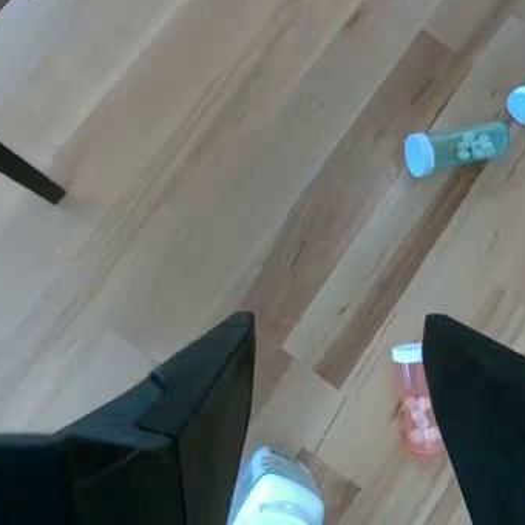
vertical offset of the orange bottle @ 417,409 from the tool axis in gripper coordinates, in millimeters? down 137 millimeters
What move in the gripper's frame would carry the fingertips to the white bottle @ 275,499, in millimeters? left 23 millimeters, down 128 millimeters and forward 78 millimeters
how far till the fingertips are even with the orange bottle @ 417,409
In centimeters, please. approx. 15 centimeters
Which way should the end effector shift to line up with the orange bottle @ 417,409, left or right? right
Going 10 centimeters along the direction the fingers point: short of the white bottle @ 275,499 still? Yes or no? no
